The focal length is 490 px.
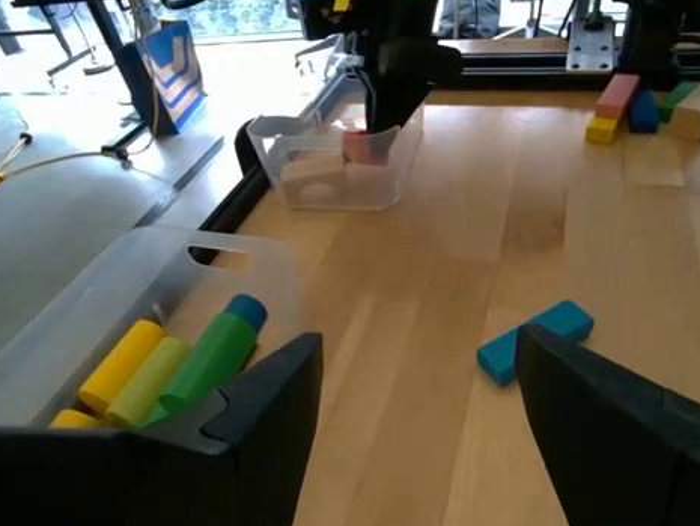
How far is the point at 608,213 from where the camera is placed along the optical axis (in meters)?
0.401

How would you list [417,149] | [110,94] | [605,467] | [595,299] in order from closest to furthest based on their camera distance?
[605,467]
[595,299]
[417,149]
[110,94]

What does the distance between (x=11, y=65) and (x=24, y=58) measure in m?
0.127

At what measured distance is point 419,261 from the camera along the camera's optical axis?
1.293 feet

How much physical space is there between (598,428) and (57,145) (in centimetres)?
327.2

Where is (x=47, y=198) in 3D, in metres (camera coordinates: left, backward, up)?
(1.463, -2.359, 0.313)

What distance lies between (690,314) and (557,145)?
0.757 feet

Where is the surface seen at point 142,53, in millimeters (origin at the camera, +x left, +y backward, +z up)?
(1058, -2483, 1067)

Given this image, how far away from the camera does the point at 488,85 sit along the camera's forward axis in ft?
1.976

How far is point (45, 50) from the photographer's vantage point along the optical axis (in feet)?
12.195

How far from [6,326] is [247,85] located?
1.981m

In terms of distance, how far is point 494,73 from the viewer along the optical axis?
23.46 inches

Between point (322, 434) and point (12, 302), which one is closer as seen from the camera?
point (322, 434)

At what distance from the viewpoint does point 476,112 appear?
0.566 meters

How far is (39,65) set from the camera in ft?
12.032

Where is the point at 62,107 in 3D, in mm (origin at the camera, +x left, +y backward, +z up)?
(1888, -3202, 1019)

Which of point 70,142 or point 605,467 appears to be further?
point 70,142

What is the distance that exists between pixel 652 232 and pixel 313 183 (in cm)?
28.5

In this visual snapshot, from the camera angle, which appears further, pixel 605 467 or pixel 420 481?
pixel 420 481

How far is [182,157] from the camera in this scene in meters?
2.477

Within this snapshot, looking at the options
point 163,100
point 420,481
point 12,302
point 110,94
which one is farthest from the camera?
point 110,94

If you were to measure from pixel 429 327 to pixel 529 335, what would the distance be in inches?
9.68

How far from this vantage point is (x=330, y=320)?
1.189ft
